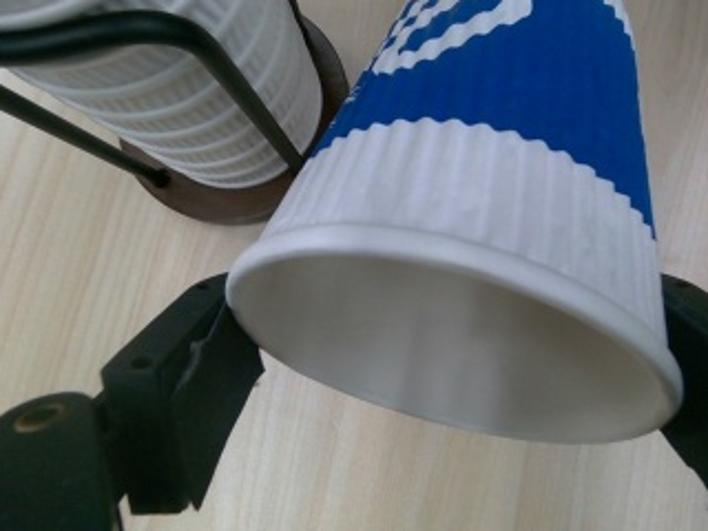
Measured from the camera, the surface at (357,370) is 10.2 cm away.
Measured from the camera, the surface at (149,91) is 12.9 cm away.
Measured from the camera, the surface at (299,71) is 18.0 cm away.
